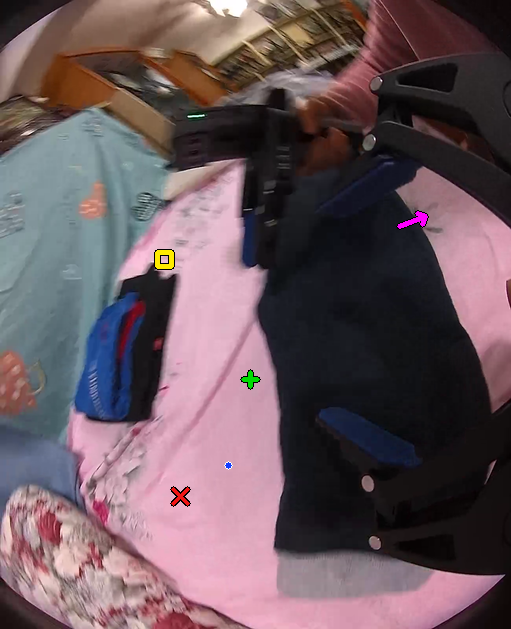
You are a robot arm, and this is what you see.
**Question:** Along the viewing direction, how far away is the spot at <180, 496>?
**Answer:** 211 mm.

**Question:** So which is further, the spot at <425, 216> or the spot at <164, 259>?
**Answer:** The farther one is the spot at <164, 259>.

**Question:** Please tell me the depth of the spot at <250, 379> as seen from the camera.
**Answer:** The camera is 242 mm from the spot at <250, 379>.

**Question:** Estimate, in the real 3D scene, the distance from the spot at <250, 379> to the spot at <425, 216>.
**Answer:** ~242 mm

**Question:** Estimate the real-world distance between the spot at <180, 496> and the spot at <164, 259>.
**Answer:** They're about 495 mm apart.

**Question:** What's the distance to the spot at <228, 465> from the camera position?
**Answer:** It's 205 mm away.

